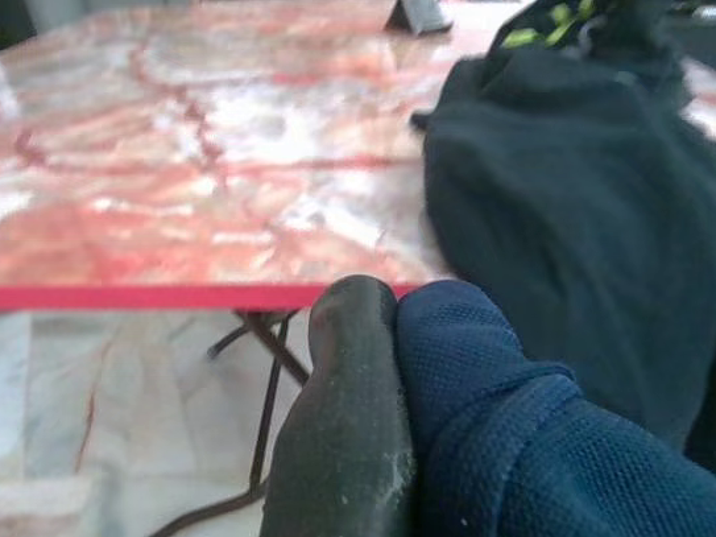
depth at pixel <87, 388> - 1.132 meters
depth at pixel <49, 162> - 0.350 meters
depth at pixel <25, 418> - 1.067 meters
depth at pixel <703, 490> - 0.061 meters
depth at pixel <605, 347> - 0.179 meters
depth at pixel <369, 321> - 0.085 meters
